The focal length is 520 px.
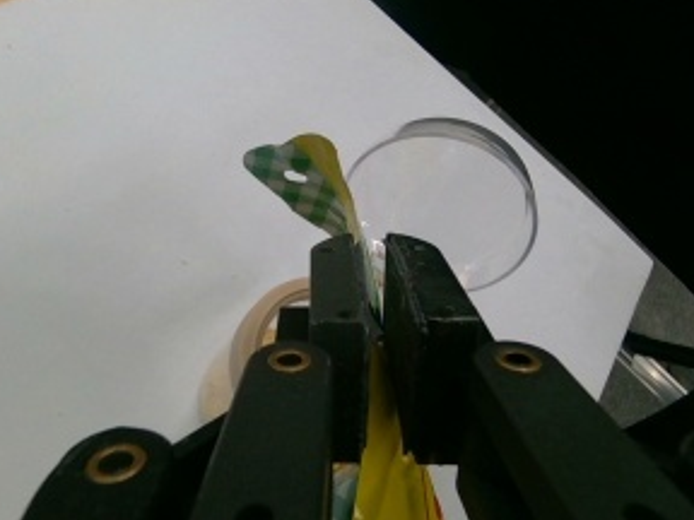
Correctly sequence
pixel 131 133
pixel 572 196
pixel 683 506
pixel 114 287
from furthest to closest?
pixel 572 196
pixel 131 133
pixel 114 287
pixel 683 506

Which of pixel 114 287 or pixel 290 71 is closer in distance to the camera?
pixel 114 287

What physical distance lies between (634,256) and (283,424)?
0.523m

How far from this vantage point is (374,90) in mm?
458

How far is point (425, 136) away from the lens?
0.195m

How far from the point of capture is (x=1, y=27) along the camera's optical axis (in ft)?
1.098

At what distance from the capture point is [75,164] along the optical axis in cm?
31.6

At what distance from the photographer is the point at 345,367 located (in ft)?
0.268

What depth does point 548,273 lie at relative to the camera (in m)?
0.447

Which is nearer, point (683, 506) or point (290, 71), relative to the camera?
point (683, 506)

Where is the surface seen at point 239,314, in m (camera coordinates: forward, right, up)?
(0.319, -0.066, -0.033)

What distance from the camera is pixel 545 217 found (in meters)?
0.476

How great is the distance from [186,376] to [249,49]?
26.9 centimetres

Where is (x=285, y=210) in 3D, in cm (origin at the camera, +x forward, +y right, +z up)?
(36.7, -4.3, 3.5)

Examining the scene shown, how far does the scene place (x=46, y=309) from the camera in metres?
0.273

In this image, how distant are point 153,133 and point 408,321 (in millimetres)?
312

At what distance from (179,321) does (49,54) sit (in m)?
0.206

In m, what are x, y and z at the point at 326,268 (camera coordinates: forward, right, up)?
(0.100, -0.004, -0.002)

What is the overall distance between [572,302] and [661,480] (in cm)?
41.9

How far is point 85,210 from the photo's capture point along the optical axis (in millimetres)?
306

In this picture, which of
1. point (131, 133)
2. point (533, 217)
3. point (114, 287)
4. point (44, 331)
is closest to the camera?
point (533, 217)

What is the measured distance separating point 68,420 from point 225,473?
245 millimetres

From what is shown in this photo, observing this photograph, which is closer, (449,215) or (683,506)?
(683,506)
